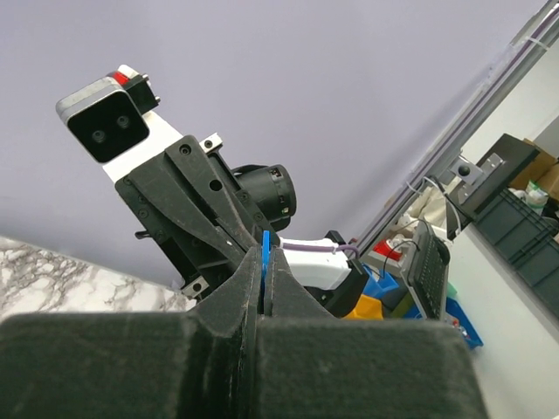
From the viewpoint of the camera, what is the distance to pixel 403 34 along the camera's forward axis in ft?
1.978

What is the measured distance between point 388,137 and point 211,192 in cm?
59.0

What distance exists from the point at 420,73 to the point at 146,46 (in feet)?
1.644

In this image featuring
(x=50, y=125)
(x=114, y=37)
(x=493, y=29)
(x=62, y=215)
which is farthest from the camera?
(x=62, y=215)

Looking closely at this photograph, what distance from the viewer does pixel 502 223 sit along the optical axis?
94.70 inches

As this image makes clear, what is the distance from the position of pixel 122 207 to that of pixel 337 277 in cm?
53.4

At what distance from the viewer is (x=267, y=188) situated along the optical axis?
33.4cm

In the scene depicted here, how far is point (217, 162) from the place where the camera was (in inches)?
10.21

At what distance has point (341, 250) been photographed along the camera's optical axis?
506mm

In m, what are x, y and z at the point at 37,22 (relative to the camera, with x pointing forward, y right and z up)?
(0.564, -0.406, 0.319)

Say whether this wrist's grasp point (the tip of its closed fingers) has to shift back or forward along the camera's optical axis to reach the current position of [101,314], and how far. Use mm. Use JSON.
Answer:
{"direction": "back", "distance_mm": 115}

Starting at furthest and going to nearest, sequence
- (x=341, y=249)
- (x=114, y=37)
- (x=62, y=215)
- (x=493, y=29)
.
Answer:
(x=62, y=215) → (x=493, y=29) → (x=114, y=37) → (x=341, y=249)

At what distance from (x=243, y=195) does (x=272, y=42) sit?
44.3cm

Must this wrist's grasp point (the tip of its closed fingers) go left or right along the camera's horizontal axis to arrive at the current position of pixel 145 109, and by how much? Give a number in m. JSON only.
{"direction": "left", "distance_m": 0.090}

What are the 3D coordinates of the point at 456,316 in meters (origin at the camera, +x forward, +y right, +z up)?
(2.421, 1.246, -0.734)

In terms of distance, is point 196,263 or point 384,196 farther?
point 384,196

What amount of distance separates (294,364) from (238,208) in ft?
0.693

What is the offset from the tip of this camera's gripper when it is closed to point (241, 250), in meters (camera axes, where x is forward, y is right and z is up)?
(0.038, -0.016, -0.002)

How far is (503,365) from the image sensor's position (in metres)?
2.089

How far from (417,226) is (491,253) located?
183.2 centimetres

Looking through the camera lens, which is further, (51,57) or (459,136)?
(459,136)

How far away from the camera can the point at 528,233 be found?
2.222 meters

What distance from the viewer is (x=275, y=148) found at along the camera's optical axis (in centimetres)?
71.2

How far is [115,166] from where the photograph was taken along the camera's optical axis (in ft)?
0.773

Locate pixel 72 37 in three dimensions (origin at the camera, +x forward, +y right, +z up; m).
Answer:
(0.578, -0.357, 0.301)

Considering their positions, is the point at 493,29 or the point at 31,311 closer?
the point at 493,29

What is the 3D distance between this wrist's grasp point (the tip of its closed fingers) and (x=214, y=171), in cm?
9.4
